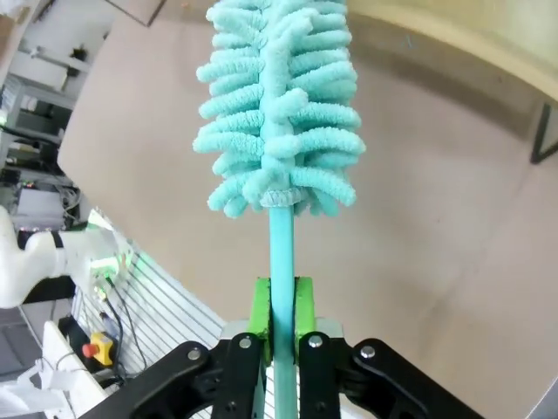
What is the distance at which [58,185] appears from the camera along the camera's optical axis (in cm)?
197.6

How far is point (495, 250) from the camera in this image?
34.0cm

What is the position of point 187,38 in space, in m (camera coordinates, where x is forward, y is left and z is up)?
(0.555, 0.186, 0.360)

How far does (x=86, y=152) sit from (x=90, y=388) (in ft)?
2.222

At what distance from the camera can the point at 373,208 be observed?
40.9cm

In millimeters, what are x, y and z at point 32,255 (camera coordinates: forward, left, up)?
(561, 565, -91)

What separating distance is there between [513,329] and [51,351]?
1228 mm

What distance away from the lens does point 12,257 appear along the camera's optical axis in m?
0.505

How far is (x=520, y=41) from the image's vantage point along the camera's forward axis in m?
0.197

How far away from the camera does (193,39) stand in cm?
54.9

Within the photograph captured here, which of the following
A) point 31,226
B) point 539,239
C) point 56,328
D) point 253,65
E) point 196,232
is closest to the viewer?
point 253,65

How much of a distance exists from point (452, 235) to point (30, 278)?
32.06 inches

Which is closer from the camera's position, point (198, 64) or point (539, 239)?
point (539, 239)

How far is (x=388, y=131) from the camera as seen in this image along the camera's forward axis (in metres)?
0.403

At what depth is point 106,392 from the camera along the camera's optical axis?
720mm

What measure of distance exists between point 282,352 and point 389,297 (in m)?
0.311

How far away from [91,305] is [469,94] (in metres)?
1.097

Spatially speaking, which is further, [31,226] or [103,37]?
[103,37]

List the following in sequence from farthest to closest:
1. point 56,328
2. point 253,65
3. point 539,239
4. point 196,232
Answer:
point 56,328 → point 196,232 → point 539,239 → point 253,65

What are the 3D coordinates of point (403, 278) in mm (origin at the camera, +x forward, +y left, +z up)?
(389, -164, -84)

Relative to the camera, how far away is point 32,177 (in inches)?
67.81

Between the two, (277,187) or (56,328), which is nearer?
(277,187)
